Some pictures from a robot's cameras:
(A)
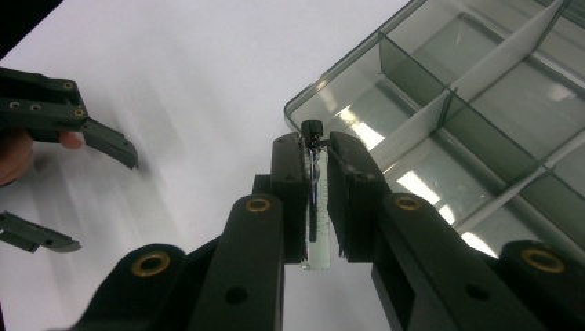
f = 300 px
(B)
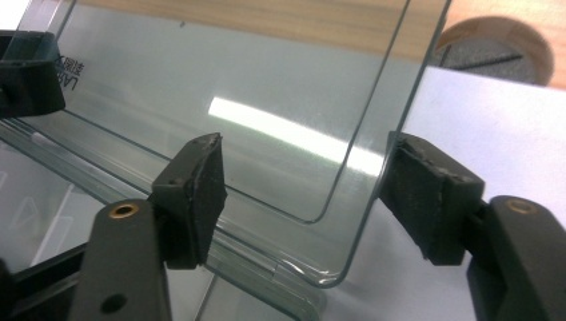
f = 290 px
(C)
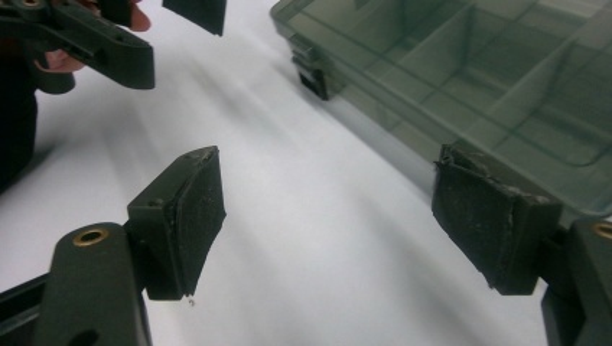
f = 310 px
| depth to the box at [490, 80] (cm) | 17.9 |
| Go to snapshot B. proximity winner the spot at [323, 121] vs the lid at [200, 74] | spot at [323, 121] |
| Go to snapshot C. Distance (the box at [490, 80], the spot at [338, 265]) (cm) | 13.6 |
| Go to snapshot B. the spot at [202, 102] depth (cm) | 15.0 |
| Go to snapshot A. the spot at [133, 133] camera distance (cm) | 25.0 |
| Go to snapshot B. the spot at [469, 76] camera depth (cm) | 11.1 |
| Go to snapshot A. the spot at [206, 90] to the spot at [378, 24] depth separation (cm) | 3.4 |
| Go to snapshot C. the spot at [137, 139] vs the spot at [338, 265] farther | spot at [137, 139] |
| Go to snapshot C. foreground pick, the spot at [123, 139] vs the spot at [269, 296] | spot at [269, 296] |
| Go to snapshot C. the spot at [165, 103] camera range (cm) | 27.2 |
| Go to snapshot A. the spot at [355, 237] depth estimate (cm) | 8.1 |
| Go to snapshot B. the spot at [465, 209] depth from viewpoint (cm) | 7.0 |
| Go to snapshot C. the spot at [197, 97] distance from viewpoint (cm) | 26.1 |
